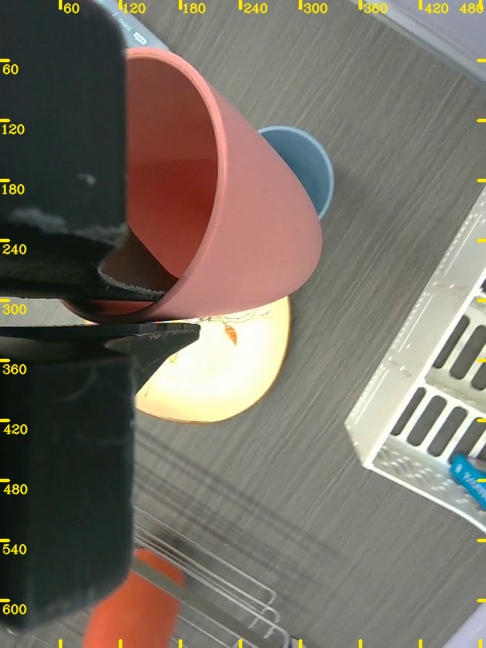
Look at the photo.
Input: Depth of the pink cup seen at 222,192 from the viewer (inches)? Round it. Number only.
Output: 4
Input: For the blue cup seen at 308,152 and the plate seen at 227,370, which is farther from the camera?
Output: plate
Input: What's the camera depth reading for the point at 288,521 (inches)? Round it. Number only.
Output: 17
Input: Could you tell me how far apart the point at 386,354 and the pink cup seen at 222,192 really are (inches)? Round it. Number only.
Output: 13
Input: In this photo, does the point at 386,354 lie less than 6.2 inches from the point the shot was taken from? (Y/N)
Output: N
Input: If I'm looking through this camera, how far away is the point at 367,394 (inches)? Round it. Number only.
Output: 15
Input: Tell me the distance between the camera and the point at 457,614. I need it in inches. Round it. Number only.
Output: 17
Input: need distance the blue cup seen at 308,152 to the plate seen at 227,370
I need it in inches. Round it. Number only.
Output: 8
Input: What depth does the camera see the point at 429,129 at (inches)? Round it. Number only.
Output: 14
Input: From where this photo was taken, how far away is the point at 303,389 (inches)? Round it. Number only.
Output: 16
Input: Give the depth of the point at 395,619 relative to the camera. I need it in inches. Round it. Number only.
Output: 17
